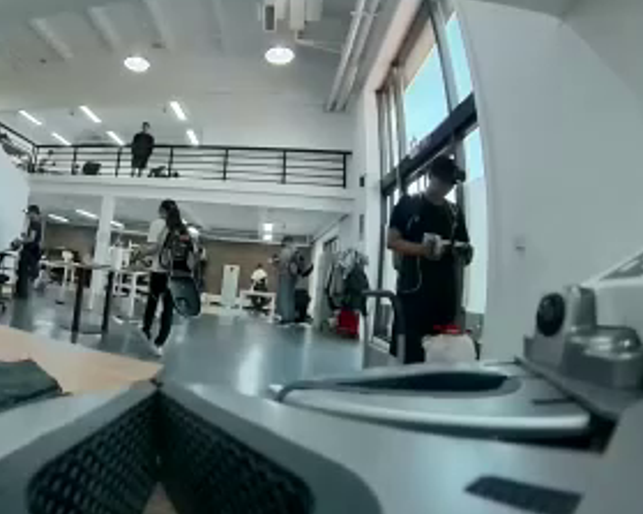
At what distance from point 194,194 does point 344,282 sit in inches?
130.50

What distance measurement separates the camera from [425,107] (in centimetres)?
489.2

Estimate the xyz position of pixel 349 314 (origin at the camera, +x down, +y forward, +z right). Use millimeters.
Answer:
(958, 6236, 477)

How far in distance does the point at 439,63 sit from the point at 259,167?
4005mm

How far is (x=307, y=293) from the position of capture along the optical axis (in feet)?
23.25

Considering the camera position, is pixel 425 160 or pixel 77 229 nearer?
pixel 425 160

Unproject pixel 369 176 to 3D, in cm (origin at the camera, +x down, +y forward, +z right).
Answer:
(-138.4, 641.6, 88.7)

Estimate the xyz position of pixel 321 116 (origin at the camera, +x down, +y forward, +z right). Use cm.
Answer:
(-293.6, 734.8, 14.1)

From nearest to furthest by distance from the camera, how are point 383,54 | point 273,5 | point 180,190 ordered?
point 273,5 < point 383,54 < point 180,190

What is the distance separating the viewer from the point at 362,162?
658.7 cm

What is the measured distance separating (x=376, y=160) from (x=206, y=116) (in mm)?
3605

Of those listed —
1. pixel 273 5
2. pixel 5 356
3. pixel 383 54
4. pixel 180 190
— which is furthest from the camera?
pixel 180 190

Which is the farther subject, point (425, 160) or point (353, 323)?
point (353, 323)

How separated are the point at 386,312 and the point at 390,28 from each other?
4.30m

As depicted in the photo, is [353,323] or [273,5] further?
[353,323]

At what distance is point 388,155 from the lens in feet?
20.95

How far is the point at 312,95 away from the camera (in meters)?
7.09

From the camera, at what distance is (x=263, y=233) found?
750.3 centimetres

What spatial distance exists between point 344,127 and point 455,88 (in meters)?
3.77

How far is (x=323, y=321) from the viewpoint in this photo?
22.358 ft

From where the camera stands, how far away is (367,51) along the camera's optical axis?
18.574 feet

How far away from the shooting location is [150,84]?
20.487ft

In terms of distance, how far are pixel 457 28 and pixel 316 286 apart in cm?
479.6
